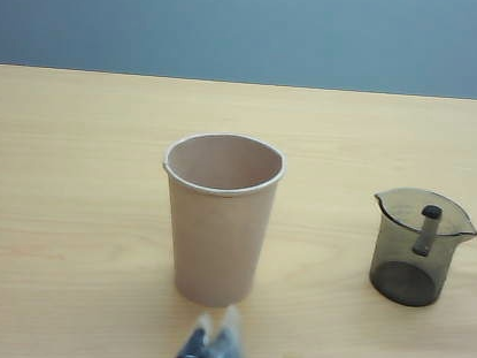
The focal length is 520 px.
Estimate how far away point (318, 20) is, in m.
0.70
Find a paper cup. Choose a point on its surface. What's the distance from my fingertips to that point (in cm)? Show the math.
Where the fingertips would meet: pixel (209, 351), depth ~ 9.5 cm
Paper cup: pixel (223, 175), depth ~ 34.6 cm
Ahead = object depth - fingertip depth = 34.6 - 9.5 = 25.1 cm
Right of the fingertips ~ -1.5 cm
Down from the fingertips ~ -1.6 cm
Total distance = sqrt(ahead**2 + right**2 + down**2) = sqrt(25.1**2 + (-1.5)**2 + (-1.6)**2) = 25.2 cm
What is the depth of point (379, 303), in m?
0.35
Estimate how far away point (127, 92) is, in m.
0.65
